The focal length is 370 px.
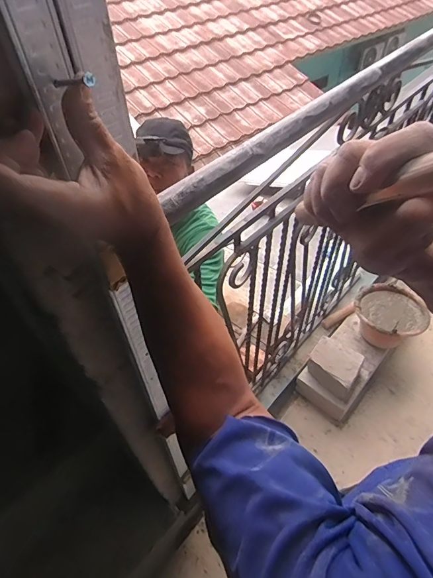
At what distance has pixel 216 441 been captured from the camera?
1.068 ft

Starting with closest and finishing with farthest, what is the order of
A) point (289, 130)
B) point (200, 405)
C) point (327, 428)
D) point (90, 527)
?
point (200, 405) < point (289, 130) < point (90, 527) < point (327, 428)

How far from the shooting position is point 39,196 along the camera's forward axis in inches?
9.01

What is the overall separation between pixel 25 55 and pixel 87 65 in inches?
1.68

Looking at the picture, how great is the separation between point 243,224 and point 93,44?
1.551 ft

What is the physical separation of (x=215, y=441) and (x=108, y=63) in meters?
0.313

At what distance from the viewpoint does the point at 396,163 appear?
19.9cm

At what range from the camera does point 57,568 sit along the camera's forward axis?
1.087m

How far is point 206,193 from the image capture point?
542 mm

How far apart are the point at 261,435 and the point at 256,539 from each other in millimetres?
78

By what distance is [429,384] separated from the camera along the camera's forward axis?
57.89 inches

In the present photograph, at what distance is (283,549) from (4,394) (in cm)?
136.1

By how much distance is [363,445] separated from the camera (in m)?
1.312

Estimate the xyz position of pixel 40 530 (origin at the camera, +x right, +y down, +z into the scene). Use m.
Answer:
(-0.535, 0.734, 1.134)

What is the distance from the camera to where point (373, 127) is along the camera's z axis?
972mm

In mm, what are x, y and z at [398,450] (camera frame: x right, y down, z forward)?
(631, 558, 1290)

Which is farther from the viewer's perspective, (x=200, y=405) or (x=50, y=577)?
(x=50, y=577)

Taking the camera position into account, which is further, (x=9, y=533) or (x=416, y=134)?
(x=9, y=533)

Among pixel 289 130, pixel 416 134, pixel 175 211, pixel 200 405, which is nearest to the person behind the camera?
pixel 416 134

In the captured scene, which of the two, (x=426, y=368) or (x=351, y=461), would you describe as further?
(x=426, y=368)

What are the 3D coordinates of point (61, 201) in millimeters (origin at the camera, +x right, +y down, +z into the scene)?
(-99, -56, 239)

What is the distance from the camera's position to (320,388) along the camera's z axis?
4.467ft

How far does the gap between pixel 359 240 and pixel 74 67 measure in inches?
9.17
